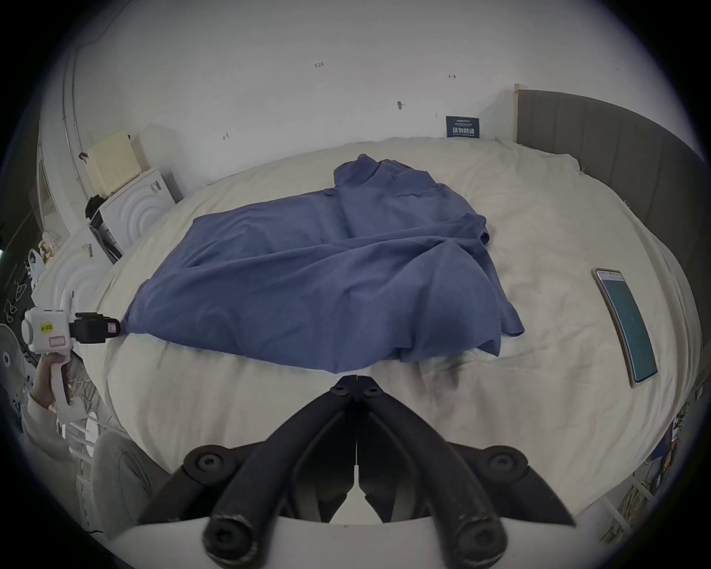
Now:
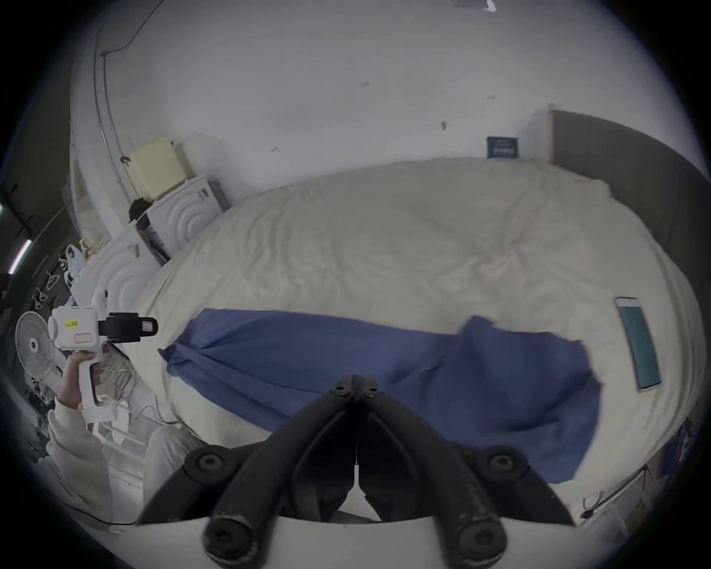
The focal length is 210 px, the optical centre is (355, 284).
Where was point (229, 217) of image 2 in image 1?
[178, 209]
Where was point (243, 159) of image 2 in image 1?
[195, 149]
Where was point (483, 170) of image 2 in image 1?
[439, 146]
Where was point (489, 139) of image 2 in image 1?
[448, 119]
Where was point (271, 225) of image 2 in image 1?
[208, 212]
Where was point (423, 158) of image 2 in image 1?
[377, 139]
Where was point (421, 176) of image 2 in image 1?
[369, 153]
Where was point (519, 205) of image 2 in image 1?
[473, 172]
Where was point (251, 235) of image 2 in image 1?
[189, 224]
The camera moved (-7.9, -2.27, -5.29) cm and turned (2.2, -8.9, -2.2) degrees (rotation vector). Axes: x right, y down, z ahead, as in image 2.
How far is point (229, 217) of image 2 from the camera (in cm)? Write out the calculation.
In image 1: (178, 209)
Lens distortion: too large to triangulate
Estimated depth ≈ 99.0 cm
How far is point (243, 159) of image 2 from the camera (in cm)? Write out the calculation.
In image 1: (195, 149)
Lens distortion: too large to triangulate
Estimated depth ≈ 116.0 cm
